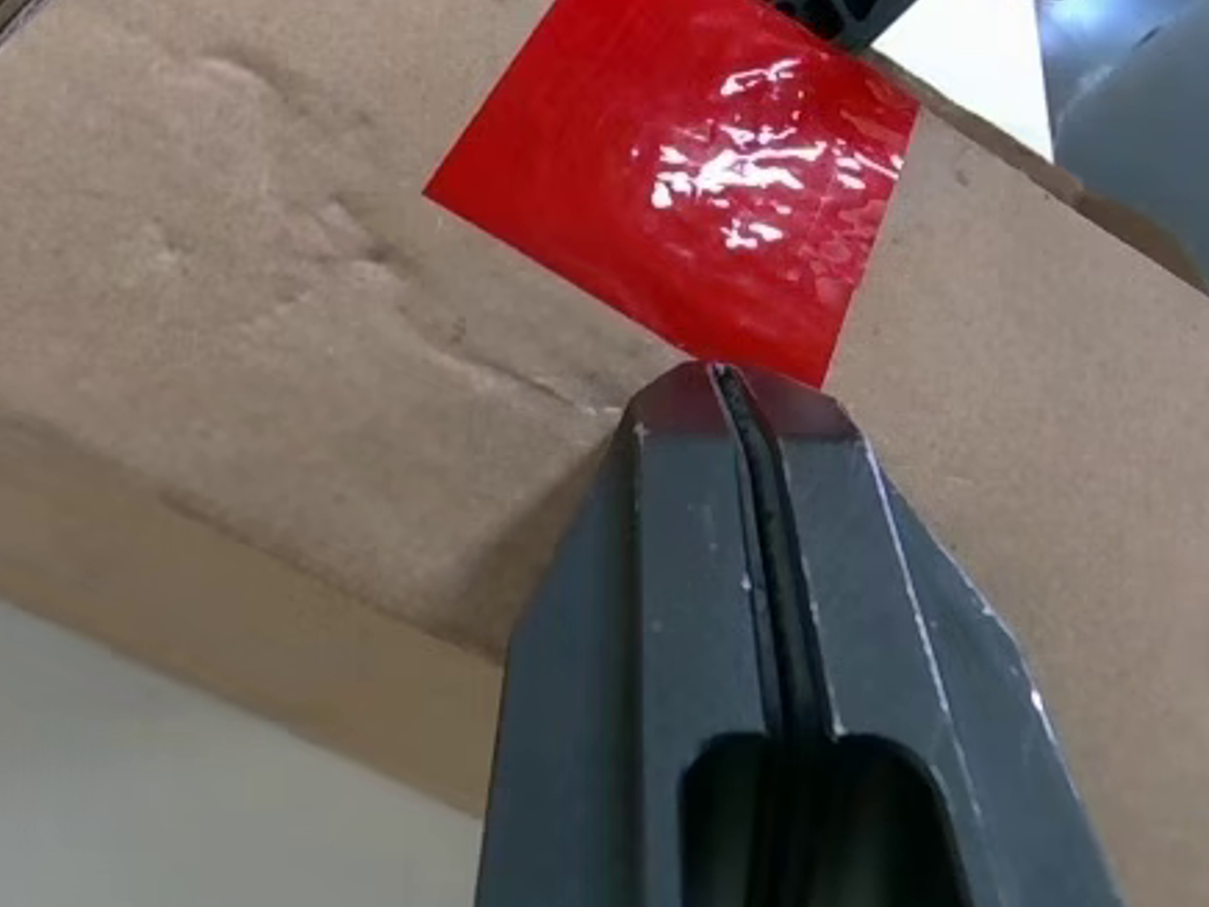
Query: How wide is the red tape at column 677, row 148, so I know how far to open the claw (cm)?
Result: 4.5 cm
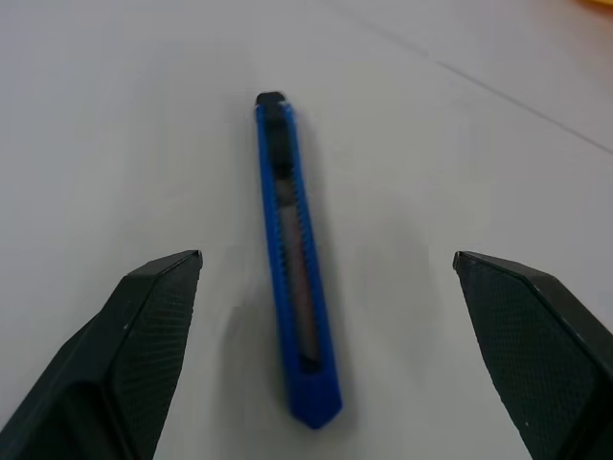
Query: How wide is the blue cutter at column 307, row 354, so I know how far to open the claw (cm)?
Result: 1.5 cm
